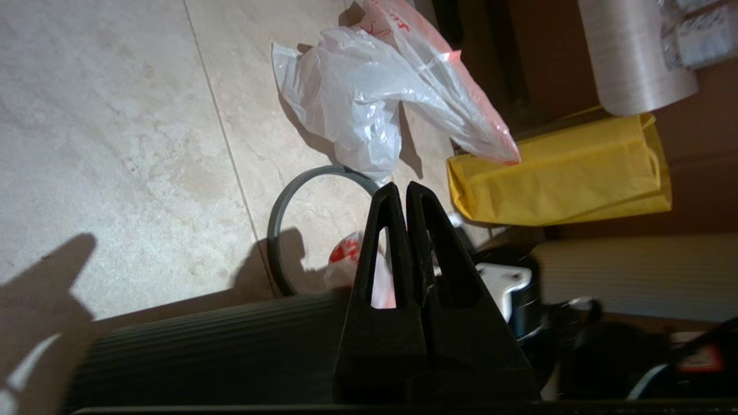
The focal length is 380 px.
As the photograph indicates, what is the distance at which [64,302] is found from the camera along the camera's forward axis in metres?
0.397

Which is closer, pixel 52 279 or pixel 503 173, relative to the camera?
pixel 52 279

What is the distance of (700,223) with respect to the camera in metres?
0.837

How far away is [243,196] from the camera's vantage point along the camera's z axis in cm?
53.5

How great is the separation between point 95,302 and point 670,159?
110.2cm

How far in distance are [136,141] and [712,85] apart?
3.462 ft

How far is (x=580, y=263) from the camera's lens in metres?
0.746

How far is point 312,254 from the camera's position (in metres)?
0.596

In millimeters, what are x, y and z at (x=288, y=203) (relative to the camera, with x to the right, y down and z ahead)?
(-125, -16, 579)

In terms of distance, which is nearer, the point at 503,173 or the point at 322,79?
the point at 322,79

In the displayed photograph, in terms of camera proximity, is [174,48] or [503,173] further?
[503,173]

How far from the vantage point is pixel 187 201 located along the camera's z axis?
0.485 m

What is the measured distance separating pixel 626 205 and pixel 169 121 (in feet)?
2.481

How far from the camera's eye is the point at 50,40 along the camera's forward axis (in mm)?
413

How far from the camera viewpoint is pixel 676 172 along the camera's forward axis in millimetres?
841

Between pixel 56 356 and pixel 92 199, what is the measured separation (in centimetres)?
16.9

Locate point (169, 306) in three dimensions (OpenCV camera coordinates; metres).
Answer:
(-0.246, 0.115, 0.459)
